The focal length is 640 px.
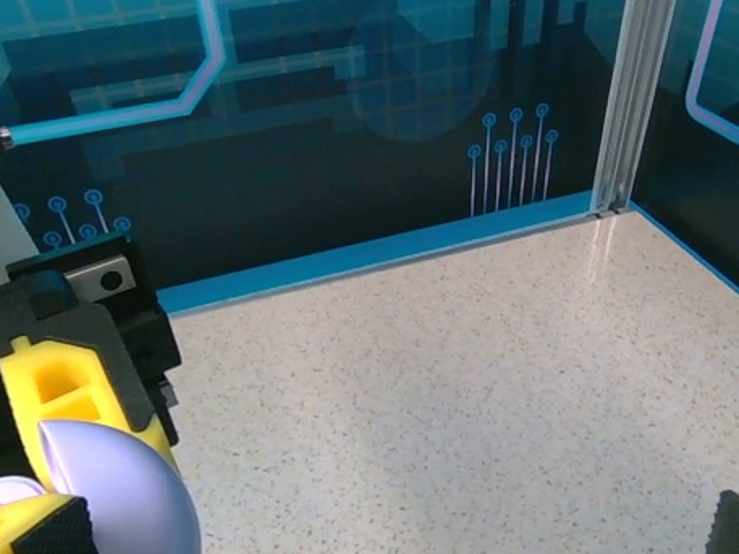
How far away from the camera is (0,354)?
0.468 ft

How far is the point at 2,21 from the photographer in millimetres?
570

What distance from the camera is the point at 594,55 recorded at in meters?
0.776

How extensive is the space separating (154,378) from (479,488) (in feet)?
1.275

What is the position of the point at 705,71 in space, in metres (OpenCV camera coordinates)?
(0.383, -0.234, 0.707)

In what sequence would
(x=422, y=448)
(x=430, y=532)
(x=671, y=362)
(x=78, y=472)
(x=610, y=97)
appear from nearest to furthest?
(x=78, y=472) < (x=430, y=532) < (x=422, y=448) < (x=671, y=362) < (x=610, y=97)

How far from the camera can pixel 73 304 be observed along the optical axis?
0.521 ft

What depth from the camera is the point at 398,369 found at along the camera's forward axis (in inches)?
24.94

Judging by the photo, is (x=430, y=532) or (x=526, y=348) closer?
(x=430, y=532)

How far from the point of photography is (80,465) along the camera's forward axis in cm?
10.4

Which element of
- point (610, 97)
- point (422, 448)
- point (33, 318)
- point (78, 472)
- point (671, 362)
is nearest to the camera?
point (78, 472)

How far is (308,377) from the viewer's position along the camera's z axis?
24.82 inches

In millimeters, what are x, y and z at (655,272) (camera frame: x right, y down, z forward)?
(337, -6, 732)

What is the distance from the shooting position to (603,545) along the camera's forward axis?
0.474m

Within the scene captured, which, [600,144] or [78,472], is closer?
[78,472]

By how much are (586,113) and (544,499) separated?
0.527 m

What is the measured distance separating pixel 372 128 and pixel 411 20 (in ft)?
0.413

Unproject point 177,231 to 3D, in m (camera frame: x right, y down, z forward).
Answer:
(-0.222, -0.052, 0.740)

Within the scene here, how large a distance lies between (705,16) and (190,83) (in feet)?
1.852

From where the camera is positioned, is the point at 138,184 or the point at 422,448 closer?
the point at 422,448

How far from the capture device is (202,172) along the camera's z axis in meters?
0.708

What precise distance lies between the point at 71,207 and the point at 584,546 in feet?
1.957

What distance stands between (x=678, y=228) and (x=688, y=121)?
0.450 ft
